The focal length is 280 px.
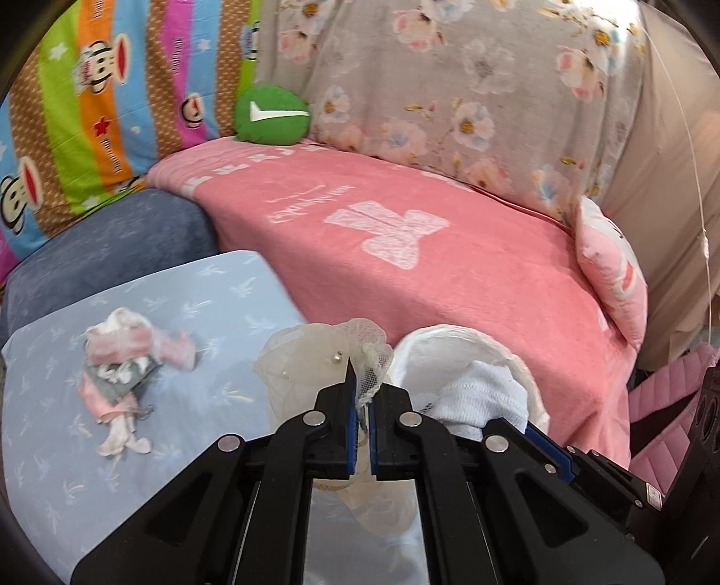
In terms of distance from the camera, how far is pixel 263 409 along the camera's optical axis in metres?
0.29

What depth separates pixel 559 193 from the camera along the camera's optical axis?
74.2 cm

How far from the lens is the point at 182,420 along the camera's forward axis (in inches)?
9.74

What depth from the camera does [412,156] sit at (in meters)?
0.96

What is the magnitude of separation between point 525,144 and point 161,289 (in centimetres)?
105.6

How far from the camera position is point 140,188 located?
0.71 metres

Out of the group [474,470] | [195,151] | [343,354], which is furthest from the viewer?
[195,151]

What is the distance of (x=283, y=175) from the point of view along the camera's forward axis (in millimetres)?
727

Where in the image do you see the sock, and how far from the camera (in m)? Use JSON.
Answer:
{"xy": [481, 396], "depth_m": 0.137}

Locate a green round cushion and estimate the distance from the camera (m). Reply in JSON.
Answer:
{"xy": [272, 114], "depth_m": 0.953}

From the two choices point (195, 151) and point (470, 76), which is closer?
point (470, 76)

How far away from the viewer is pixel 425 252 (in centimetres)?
52.7

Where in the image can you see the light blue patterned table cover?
(54,450)

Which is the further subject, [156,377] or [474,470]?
[156,377]

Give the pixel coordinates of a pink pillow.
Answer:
(612, 279)

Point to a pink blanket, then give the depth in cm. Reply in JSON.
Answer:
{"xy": [405, 251], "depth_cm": 51.0}

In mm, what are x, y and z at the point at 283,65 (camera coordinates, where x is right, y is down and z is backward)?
(-366, -1008, -867)

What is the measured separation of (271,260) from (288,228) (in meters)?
0.09

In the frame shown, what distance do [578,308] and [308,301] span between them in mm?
594

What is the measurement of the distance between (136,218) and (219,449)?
849mm

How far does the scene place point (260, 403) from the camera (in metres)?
0.29

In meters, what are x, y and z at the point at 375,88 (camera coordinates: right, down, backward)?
(0.032, -0.770, -0.827)
